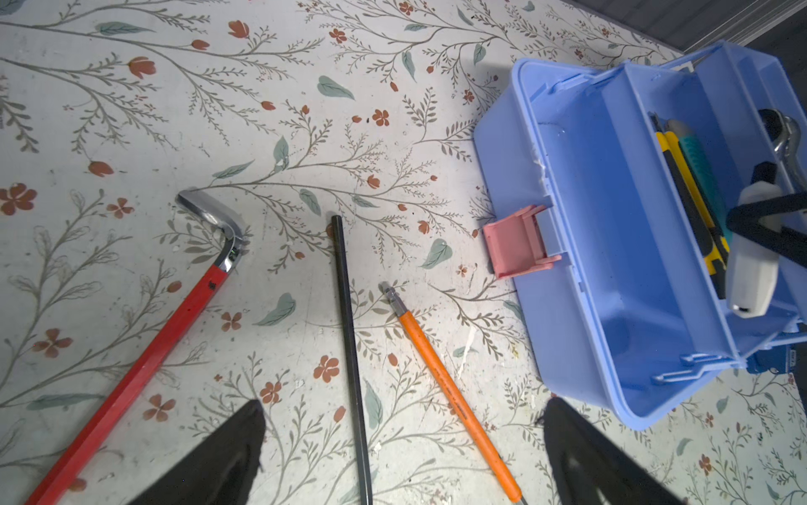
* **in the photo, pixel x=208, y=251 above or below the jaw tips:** above
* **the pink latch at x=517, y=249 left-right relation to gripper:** right
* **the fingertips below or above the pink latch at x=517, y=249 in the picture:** below
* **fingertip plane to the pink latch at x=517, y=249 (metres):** 0.15
